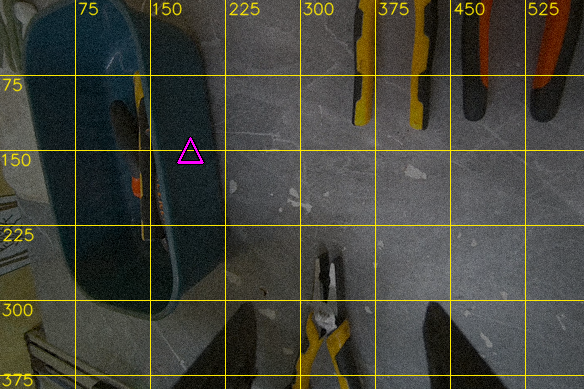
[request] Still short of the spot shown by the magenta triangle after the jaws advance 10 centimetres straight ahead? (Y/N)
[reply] Y
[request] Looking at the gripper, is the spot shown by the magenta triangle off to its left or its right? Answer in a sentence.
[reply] With respect to the fingers, the spot shown by the magenta triangle is located on the left.
